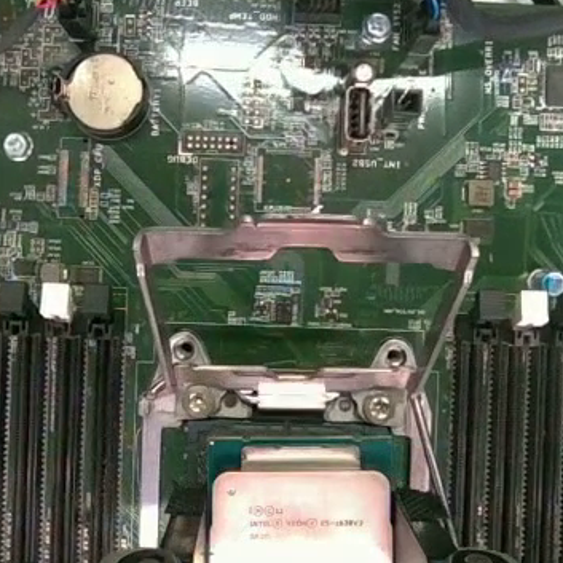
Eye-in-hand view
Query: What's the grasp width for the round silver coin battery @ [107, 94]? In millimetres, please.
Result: 23 millimetres
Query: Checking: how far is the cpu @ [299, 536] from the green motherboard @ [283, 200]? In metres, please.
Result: It's about 0.085 metres.
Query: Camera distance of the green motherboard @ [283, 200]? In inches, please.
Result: The camera is 6.7 inches from the green motherboard @ [283, 200].
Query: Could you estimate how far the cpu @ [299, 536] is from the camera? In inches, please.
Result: Looks like 5.9 inches.
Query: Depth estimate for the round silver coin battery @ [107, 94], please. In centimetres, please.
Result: It's roughly 16.4 centimetres from the lens.
